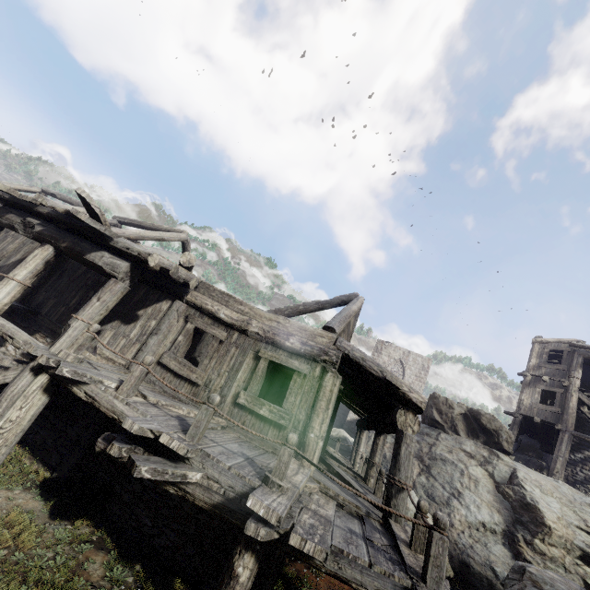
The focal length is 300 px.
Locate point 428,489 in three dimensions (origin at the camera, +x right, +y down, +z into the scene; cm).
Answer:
(632, 925, 1399)

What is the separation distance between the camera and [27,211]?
8.12 m

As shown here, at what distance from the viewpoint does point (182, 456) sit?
4496 mm

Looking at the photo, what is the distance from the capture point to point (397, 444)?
638cm

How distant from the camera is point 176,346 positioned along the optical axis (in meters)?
7.86

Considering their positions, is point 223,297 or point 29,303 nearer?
point 223,297

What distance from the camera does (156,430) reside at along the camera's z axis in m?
4.38

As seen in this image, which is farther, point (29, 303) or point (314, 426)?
point (29, 303)

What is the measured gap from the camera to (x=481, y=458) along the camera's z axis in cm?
1420

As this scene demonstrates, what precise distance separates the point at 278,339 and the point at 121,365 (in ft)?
13.6

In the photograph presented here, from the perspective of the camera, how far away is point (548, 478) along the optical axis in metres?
13.9

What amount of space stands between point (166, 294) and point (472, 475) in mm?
15402

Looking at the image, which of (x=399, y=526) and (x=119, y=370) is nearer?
(x=399, y=526)

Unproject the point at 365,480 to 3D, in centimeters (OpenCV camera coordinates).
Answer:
(238, 628, 997)

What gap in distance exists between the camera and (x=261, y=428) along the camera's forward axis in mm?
6770

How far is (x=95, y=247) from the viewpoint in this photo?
6.79 meters

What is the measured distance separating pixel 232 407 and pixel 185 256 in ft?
14.0

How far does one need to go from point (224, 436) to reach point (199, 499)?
5.76 ft

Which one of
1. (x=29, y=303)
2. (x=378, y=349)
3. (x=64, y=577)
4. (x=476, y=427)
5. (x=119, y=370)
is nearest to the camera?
(x=64, y=577)

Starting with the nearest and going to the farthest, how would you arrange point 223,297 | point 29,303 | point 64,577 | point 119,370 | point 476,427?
1. point 64,577
2. point 119,370
3. point 223,297
4. point 29,303
5. point 476,427

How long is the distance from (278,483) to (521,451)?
2221cm

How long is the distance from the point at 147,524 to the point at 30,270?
6.11m

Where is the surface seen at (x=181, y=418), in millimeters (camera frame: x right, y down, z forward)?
(-2172, 2348, 5629)
